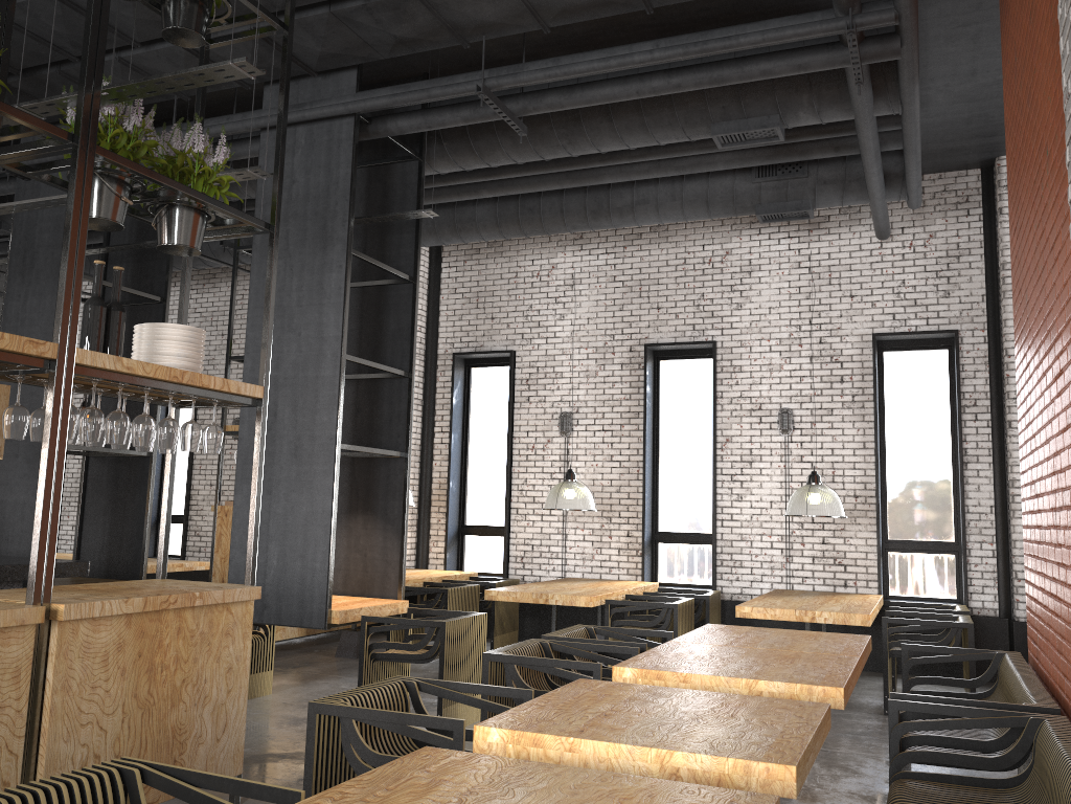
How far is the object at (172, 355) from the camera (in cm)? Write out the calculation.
Edge pixels: (131, 358), (203, 356)
Real size ~ 35.5 cm
Size in pixels = sqrt((203 - 131)**2 + (358 - 356)**2) = 72 px
Focal length ~ 930 px
Distance from the camera = focal length * real size / size in pixels = 930 * 35.5 / 72 = 458.5 cm
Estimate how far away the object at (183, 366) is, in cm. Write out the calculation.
Edge pixels: (168, 362), (202, 369)
Real size ~ 16.7 cm
Size in pixels = sqrt((202 - 168)**2 + (369 - 362)**2) = 35 px
Distance from the camera = focal length * real size / size in pixels = 930 * 16.7 / 35 = 443.7 cm
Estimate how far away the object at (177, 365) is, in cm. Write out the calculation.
Edge pixels: (131, 359), (203, 359)
Real size ~ 34.9 cm
Size in pixels = 203 - 131 = 72 px
Distance from the camera = focal length * real size / size in pixels = 930 * 34.9 / 72 = 450.8 cm
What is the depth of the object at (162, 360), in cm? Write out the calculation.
Edge pixels: (131, 359), (203, 359)
Real size ~ 35.3 cm
Size in pixels = 203 - 131 = 72 px
Distance from the camera = focal length * real size / size in pixels = 930 * 35.3 / 72 = 456.0 cm
